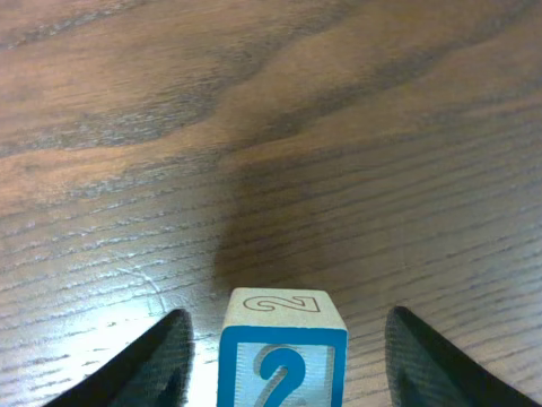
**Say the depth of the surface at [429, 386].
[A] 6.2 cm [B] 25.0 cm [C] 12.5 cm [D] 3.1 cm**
[A]

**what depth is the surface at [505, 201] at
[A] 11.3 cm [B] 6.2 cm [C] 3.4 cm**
[A]

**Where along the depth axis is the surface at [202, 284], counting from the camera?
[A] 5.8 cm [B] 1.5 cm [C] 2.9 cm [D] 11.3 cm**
[D]

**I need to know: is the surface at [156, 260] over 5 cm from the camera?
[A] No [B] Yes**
[B]

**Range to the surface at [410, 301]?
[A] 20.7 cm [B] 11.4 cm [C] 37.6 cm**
[B]

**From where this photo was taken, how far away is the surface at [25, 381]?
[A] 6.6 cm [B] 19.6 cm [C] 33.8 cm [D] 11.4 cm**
[D]

